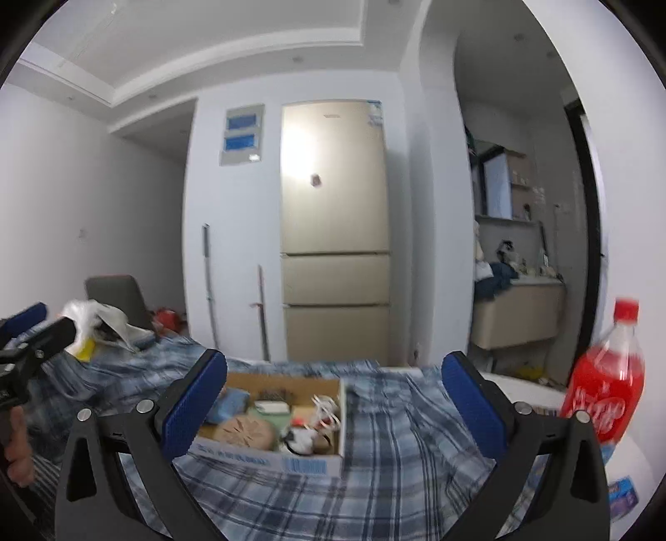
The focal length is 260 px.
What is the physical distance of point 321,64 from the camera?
4.849ft

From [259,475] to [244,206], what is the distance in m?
1.73

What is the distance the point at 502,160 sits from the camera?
1.55 m

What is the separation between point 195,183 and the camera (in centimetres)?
168.2

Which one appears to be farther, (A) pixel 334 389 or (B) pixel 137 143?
(B) pixel 137 143

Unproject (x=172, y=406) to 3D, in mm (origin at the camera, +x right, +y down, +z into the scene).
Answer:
(-52, 42, 63)

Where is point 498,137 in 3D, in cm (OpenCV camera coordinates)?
(135.3, -114.6, 152.1)

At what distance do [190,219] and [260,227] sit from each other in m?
0.59

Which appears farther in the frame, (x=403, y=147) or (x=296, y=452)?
(x=403, y=147)

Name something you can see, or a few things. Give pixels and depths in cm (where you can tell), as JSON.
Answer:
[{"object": "clear plastic bag", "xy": [98, 318]}, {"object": "blue plaid cloth", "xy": [399, 465], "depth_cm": 23.5}, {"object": "red soda bottle", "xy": [603, 395]}, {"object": "open cardboard box", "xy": [267, 457], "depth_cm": 22.1}]

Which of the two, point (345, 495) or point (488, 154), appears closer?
point (345, 495)

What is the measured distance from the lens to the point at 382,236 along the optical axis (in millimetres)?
1176

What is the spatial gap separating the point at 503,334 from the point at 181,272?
395.7 cm

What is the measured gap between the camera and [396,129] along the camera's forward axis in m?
1.60

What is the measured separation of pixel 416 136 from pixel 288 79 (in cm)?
112.7

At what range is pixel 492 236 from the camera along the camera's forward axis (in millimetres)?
1613

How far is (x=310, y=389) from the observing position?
0.40m

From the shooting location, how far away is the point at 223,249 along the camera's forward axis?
172.7cm
